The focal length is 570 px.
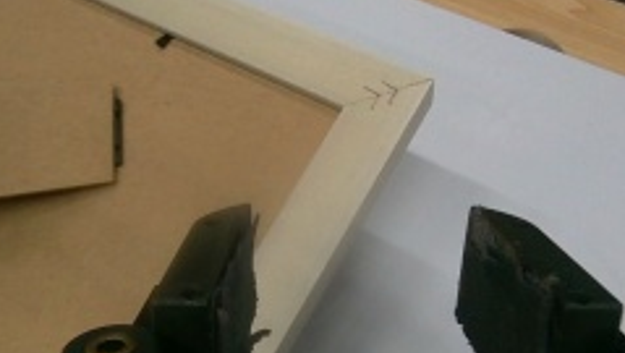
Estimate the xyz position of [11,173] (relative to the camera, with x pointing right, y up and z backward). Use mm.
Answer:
(-103, 1, -193)

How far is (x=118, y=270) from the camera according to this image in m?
0.188

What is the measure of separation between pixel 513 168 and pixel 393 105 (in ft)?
0.363

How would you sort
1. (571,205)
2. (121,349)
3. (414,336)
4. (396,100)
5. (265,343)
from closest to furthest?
1. (121,349)
2. (265,343)
3. (396,100)
4. (414,336)
5. (571,205)

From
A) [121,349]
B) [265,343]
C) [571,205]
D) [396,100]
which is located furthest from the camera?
[571,205]

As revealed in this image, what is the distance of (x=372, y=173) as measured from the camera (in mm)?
183

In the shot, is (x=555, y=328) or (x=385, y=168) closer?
(x=555, y=328)

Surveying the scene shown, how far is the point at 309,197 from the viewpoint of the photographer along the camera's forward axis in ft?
0.603

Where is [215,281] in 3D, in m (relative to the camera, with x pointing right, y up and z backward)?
(-0.013, -0.014, -0.075)

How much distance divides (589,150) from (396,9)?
0.140 m

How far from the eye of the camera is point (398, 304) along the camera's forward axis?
229 mm

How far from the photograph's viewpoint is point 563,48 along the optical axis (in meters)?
0.362

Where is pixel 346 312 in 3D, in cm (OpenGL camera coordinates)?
(1.4, -5.5, -22.6)

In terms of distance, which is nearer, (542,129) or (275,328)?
(275,328)

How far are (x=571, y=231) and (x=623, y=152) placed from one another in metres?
0.060

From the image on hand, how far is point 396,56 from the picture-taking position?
32.5 centimetres

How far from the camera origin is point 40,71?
225mm

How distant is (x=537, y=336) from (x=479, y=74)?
262mm

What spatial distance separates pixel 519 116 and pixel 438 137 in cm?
4.6

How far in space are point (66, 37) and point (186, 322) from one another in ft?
0.634

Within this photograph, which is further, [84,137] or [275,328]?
[84,137]

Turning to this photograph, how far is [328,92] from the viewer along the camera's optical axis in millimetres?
198

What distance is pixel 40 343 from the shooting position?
18.2 centimetres
